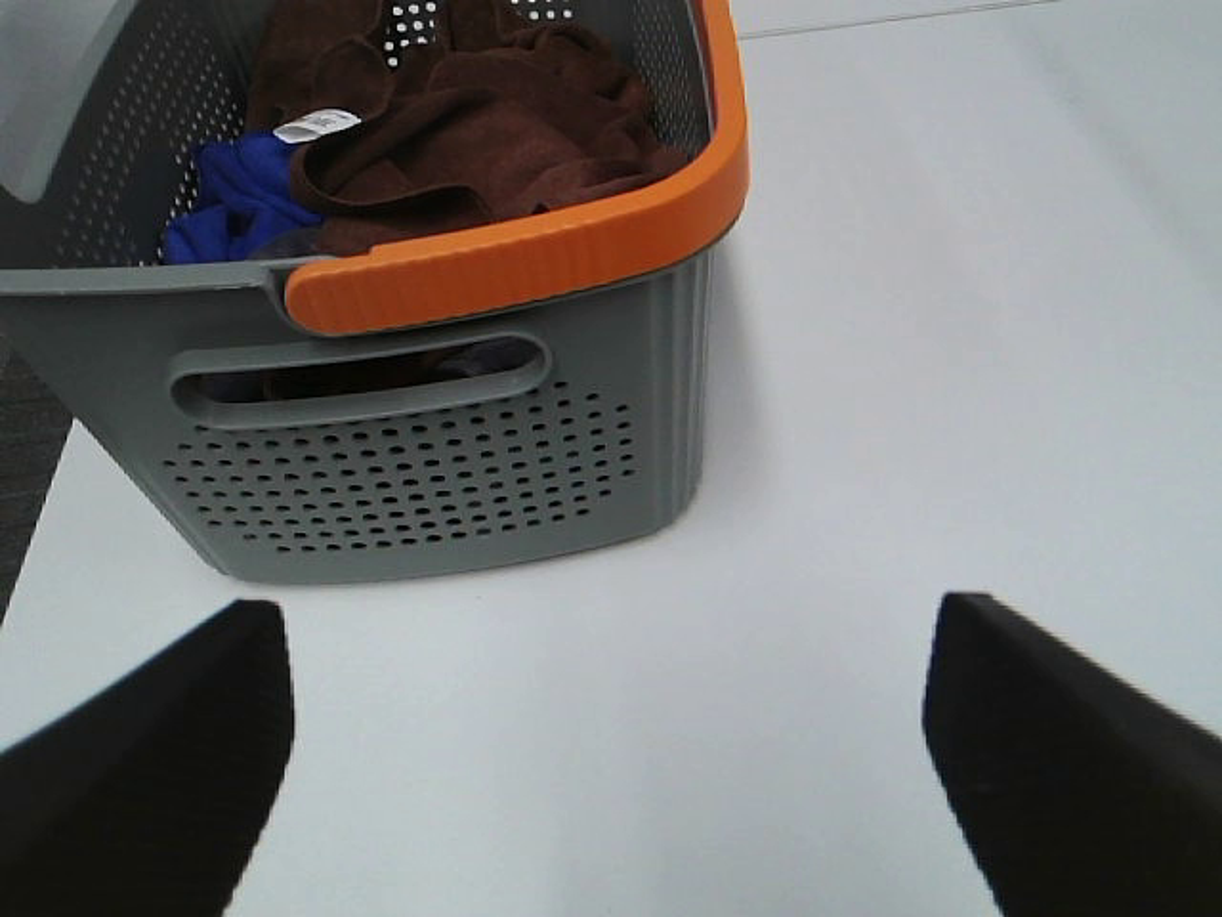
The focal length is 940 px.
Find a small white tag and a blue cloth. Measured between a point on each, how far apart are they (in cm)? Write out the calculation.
Small white tag: at (325, 123), depth ≈ 43.5 cm
Blue cloth: at (243, 209), depth ≈ 46.4 cm
Offset in the image plane ≈ 5.9 cm
Depth offset = 46.4 - 43.5 = 2.9 cm
Straight-line distance = √(offset in the image plane² + depth offset²) = √(5.9² + 2.9²) = 6.6 cm
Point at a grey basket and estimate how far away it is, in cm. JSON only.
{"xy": [562, 453], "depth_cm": 35.8}
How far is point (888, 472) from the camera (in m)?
0.438
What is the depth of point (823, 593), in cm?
40.0
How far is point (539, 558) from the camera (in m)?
0.417
